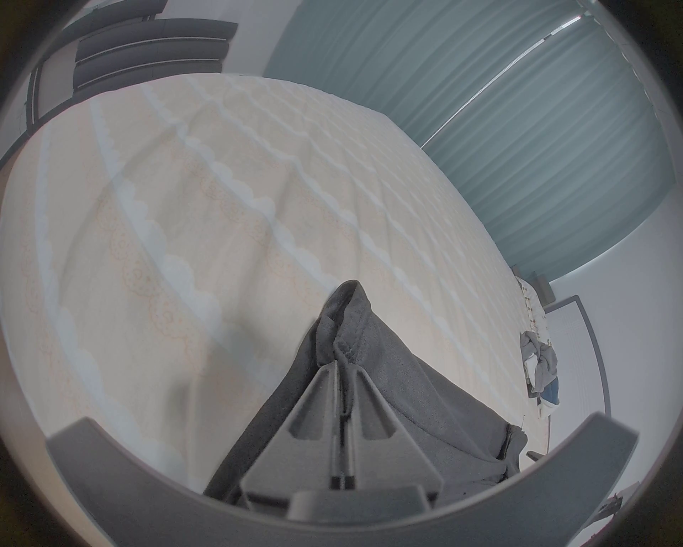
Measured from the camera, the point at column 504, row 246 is 1238 mm away.
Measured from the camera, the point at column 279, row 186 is 157 mm away.
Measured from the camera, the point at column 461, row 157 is 1033 mm away.
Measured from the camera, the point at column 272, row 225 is 135 mm away.
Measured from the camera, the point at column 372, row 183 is 265 mm away.
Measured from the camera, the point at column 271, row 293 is 113 mm away.
